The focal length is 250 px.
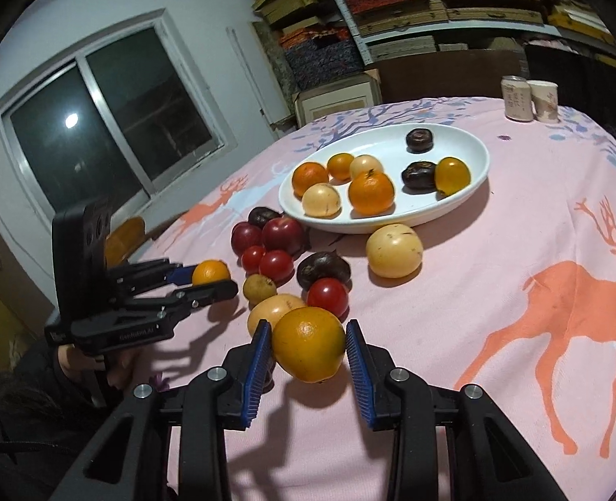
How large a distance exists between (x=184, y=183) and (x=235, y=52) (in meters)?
0.940

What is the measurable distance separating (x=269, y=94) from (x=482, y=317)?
1808 mm

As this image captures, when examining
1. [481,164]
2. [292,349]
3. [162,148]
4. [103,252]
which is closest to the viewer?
[292,349]

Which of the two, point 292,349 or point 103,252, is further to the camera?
point 103,252

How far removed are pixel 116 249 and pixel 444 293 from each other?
1.064 m

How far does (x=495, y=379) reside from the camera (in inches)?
3.67

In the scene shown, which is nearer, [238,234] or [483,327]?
[483,327]

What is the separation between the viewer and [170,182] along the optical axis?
1.263 meters

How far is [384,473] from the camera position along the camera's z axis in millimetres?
82

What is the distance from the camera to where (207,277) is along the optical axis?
203 millimetres

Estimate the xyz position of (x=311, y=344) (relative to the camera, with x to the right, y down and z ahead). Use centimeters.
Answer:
(0.2, 4.1, 10.6)

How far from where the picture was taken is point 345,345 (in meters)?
0.117

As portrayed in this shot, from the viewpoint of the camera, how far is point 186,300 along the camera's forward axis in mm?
170

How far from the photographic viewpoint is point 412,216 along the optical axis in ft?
0.590

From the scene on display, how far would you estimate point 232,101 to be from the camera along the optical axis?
1.344 m

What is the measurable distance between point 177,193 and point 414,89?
1.424 m

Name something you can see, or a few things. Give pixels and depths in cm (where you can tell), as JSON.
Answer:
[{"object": "dark sliding window", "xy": [106, 122]}, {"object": "smaller yellow-orange citrus fruit", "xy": [309, 345], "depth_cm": 10.6}]

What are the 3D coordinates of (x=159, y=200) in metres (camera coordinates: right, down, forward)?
(-0.802, -0.278, 1.182)
